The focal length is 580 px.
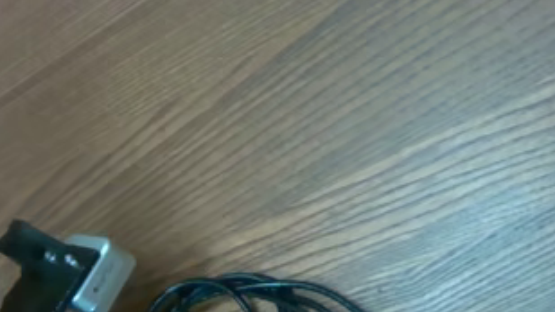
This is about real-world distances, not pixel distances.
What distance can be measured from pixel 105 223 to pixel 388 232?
8.90 inches

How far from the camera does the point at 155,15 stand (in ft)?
1.624

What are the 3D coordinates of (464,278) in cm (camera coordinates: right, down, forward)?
(11.5, 7.5, 34.4)

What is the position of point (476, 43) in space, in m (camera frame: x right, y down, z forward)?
(0.131, -0.073, 0.378)

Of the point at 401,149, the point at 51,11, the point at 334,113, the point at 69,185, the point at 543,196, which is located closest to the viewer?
the point at 543,196

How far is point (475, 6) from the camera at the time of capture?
1.263 feet

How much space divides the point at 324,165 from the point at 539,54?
0.156 m

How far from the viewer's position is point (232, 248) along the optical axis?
414mm

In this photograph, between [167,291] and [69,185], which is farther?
[69,185]

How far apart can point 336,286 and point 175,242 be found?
0.129 metres

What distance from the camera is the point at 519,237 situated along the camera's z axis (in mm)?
337

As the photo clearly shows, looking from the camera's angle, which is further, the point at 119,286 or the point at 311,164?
the point at 311,164

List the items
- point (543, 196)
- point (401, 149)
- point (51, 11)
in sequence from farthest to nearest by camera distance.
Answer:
point (51, 11) → point (401, 149) → point (543, 196)

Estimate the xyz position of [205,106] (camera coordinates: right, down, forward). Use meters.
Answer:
(-0.053, -0.036, 0.453)

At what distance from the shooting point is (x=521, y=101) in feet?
1.172

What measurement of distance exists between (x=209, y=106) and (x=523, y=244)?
0.246 meters

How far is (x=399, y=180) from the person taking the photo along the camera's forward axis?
37.7 cm

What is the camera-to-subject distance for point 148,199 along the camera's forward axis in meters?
0.454

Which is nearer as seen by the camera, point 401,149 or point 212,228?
point 401,149

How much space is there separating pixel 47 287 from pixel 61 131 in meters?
0.212

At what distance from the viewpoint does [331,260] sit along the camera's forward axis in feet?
1.254

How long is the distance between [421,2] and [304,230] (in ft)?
0.576

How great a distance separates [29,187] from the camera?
505 millimetres
